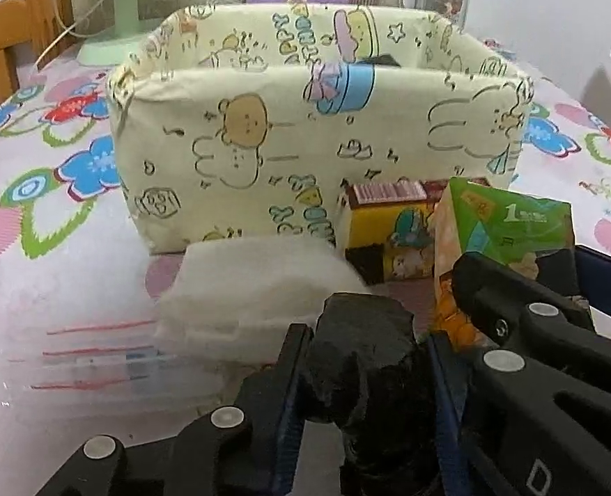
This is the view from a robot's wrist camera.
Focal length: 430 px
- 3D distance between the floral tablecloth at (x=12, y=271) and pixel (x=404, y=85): 24 centimeters.
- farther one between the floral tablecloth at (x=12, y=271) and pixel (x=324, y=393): The floral tablecloth at (x=12, y=271).
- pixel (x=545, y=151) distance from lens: 32 centimeters.
